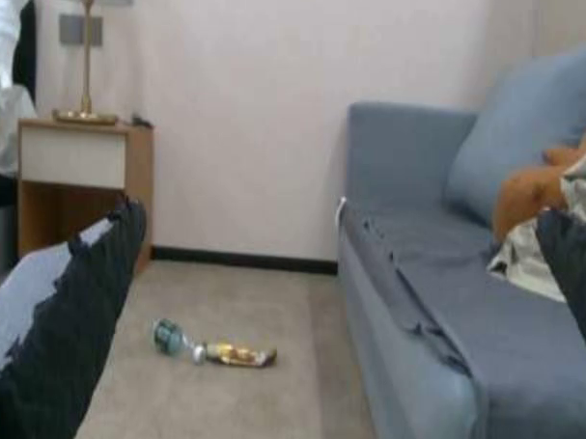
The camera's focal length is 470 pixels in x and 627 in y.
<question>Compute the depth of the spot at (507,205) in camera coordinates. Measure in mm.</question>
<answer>About 1069 millimeters</answer>
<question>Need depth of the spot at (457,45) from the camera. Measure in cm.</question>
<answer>About 197.5 centimeters</answer>
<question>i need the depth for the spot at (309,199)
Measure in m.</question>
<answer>About 2.049 meters</answer>
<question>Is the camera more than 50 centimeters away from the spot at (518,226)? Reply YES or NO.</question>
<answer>YES</answer>
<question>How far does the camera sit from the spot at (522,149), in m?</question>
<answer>About 1.322 meters</answer>
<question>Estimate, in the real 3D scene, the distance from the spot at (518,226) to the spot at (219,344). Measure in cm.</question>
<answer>About 82.3 centimeters</answer>
